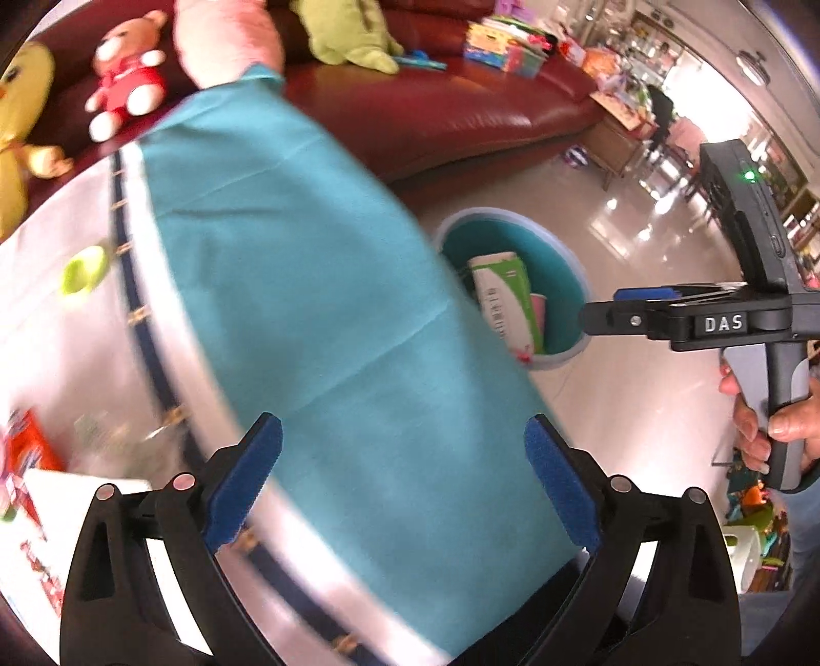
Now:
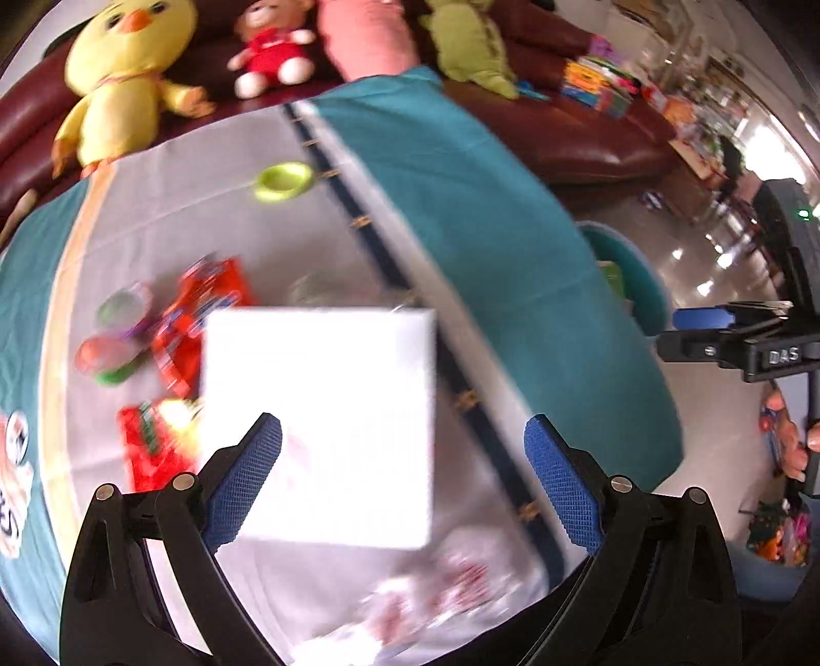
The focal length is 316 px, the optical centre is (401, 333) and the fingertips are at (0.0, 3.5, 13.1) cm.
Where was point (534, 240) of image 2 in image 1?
[350, 283]
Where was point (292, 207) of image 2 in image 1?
[88, 307]
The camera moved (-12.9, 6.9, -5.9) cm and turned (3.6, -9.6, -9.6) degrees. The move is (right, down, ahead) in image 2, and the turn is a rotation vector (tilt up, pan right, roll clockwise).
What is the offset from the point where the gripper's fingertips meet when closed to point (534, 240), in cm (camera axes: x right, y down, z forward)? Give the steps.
Same point in image 1: (350, 283)
Lens distortion: too large to triangulate
Depth by eye ≈ 29.3 cm
Right of the camera ≈ 13.6 cm
Down from the camera ≈ -9.5 cm
Offset = (right, down, depth) - fingertips = (13.6, -9.5, 29.3) - (0.0, 3.5, 13.1) = (13.6, -13.0, 16.2) cm
Between the fingers? no
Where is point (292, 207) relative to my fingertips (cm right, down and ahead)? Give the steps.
Same point in image 1: (88, 307)
Lens distortion: too large to triangulate
Depth by eye ≈ 27.0 cm
Right of the camera ≈ -10.3 cm
Down from the camera ≈ -11.9 cm
Offset = (right, down, depth) - fingertips = (-10.3, -11.9, 27.0) - (0.0, 3.5, 13.1) = (-10.3, -15.4, 13.9) cm
Between the fingers? no
